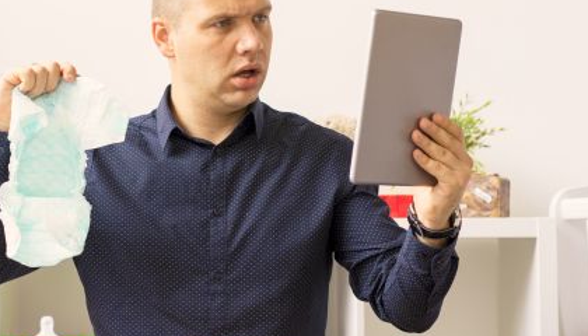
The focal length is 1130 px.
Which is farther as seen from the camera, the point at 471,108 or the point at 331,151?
the point at 471,108

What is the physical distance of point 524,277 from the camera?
258 centimetres

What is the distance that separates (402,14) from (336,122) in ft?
3.72

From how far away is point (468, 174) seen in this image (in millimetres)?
1521

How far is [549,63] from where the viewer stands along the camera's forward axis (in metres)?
2.84

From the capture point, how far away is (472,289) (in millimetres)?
2825

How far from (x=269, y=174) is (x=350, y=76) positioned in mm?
956

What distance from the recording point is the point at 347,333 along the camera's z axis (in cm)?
246

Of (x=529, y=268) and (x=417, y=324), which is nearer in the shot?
(x=417, y=324)

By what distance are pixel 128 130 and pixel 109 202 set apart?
15 centimetres

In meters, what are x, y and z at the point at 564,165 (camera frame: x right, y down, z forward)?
(0.67, 0.00, 2.83)

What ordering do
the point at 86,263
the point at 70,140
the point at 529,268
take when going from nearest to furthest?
the point at 70,140, the point at 86,263, the point at 529,268

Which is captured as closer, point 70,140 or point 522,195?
point 70,140

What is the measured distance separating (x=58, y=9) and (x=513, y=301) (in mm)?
1293

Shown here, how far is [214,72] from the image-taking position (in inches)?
68.0

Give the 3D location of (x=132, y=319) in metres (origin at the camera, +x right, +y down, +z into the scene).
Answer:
(-0.26, 0.24, 1.77)

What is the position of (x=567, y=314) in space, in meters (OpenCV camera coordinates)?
(0.59, 0.32, 2.48)

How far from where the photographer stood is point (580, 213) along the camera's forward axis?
2466 mm

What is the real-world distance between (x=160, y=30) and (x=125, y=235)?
344 mm

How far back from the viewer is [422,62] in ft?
4.72

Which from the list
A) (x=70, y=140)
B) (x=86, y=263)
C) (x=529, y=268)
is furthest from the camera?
(x=529, y=268)

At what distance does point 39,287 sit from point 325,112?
2.65 ft

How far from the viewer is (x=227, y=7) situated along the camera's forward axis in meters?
1.70
